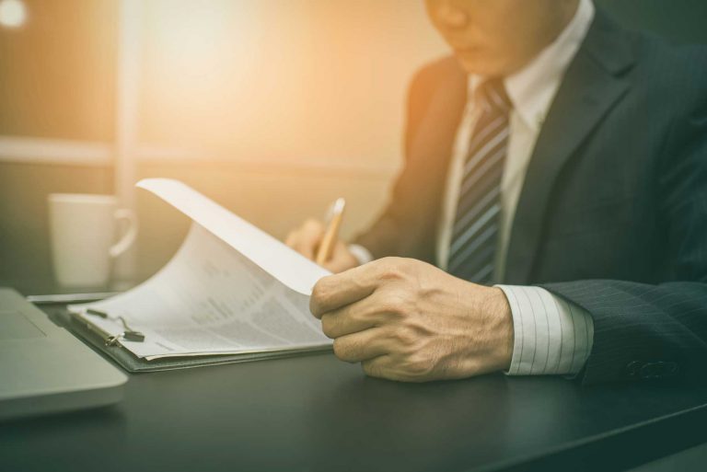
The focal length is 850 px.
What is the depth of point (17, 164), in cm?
109.2
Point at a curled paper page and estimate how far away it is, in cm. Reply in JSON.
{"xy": [214, 291], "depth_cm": 73.7}
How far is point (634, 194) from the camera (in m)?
0.93
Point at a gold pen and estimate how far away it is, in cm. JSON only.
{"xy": [330, 231], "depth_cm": 92.0}
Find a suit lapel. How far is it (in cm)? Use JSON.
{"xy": [567, 134], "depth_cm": 95.7}
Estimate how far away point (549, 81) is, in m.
1.06
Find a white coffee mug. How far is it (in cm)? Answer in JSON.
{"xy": [86, 237], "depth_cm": 99.1}
